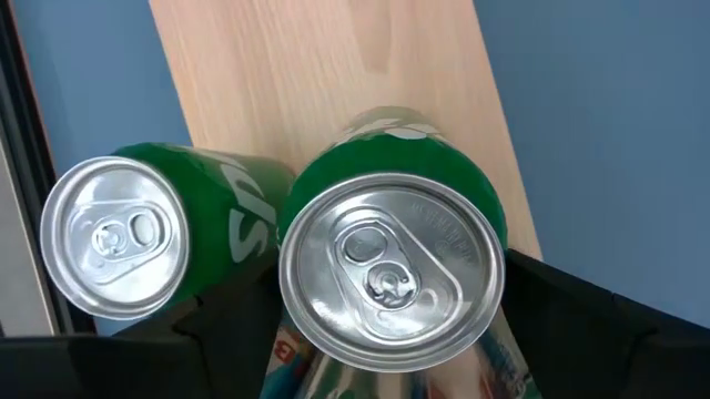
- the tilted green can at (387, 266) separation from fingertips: 1.9 cm
